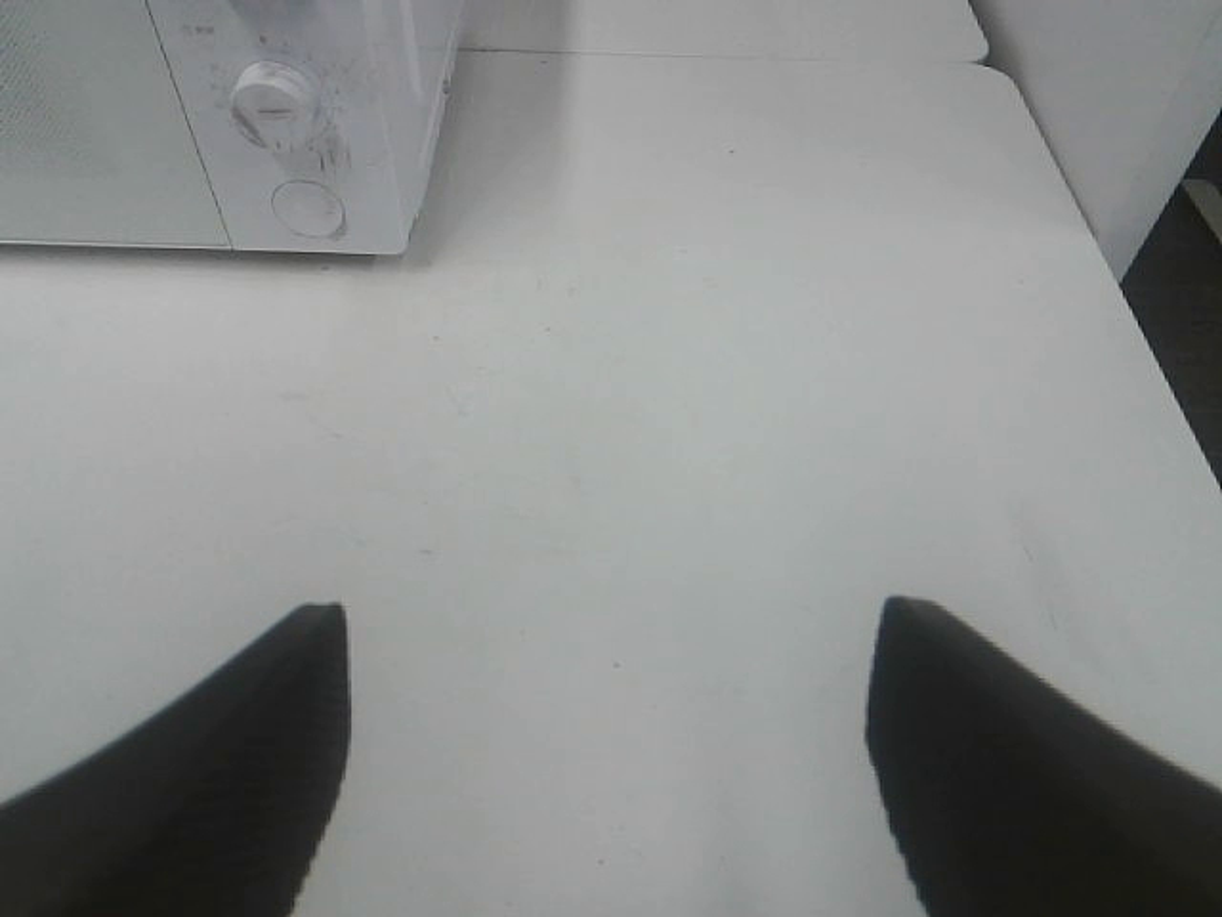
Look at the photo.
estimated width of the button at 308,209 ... 3.6 cm
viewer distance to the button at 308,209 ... 49.3 cm
